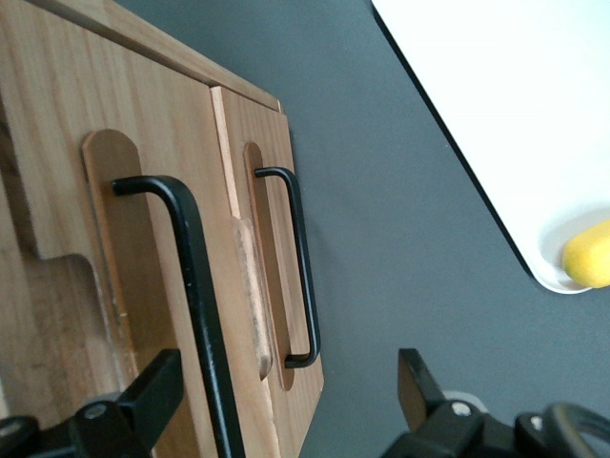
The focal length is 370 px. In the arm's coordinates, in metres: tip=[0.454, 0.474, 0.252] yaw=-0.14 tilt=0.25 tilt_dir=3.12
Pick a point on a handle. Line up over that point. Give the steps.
Handle: at (295, 362)
Spot straight below the gripper: (360, 238)
Offset right in the image: about -0.039 m
Offset up in the image: about -0.082 m
Image right, in the arm's axes = (cos(yaw), sin(yaw)) = (cos(-0.14), sin(-0.14)) = (0.990, -0.140)
Image up, in the arm's axes = (-sin(yaw), cos(yaw)) = (0.140, 0.990)
Move = offset right * image right + offset up * image up = -0.039 * (0.990, -0.140) + (-0.082) * (0.140, 0.990) = (-0.050, -0.076) m
Target = tip + move = (0.454, 0.474) + (-0.050, -0.076) = (0.404, 0.398) m
Length of the move = sqrt((-0.050)^2 + (-0.076)^2) = 0.091 m
Lined up before moving (within 0.02 m)? 0.091 >= 0.02, so no
